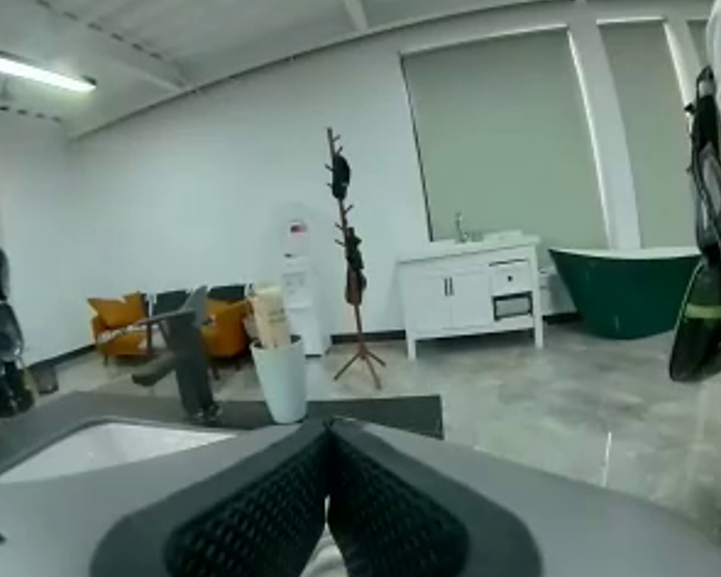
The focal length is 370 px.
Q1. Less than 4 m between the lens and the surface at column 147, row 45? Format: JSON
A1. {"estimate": true}

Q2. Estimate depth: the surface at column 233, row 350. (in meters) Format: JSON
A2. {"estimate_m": 2.86}

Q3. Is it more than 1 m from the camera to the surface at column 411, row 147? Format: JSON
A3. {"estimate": true}

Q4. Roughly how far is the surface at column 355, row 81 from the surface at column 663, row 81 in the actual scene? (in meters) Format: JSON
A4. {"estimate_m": 2.81}

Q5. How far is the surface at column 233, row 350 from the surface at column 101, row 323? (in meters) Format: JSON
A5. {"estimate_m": 1.48}

